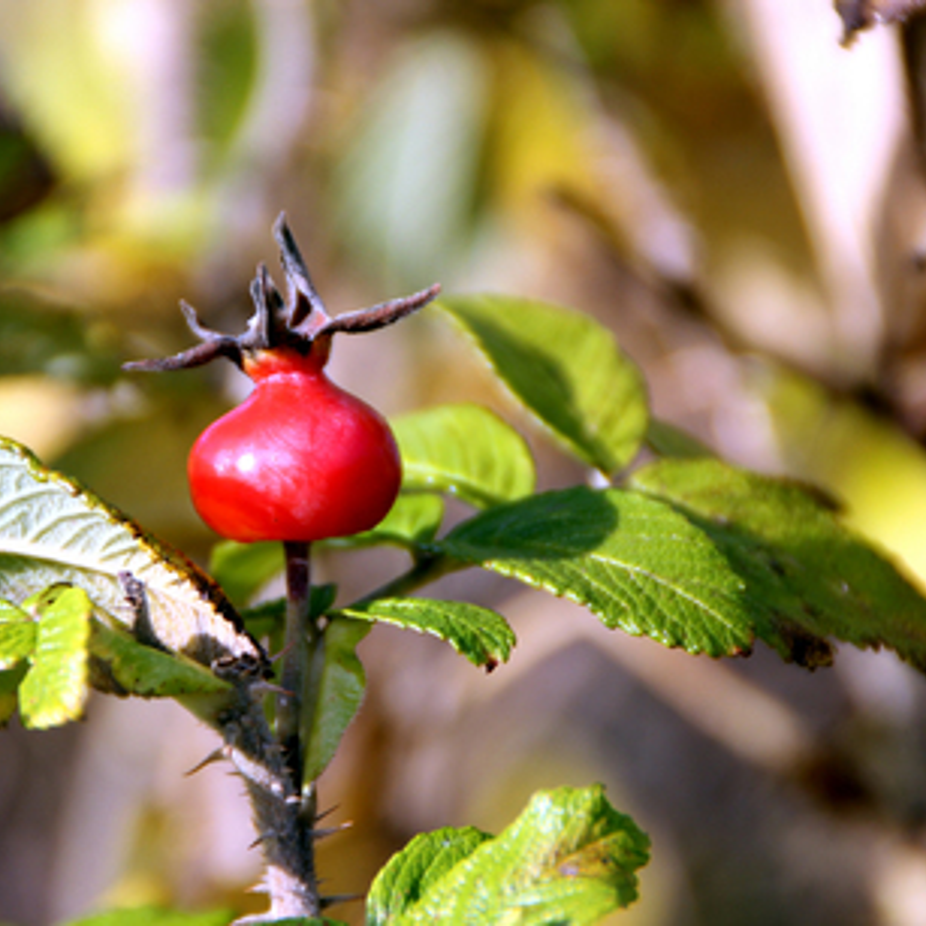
the serrated leaf near (10, 529) camera depth - 6 in.
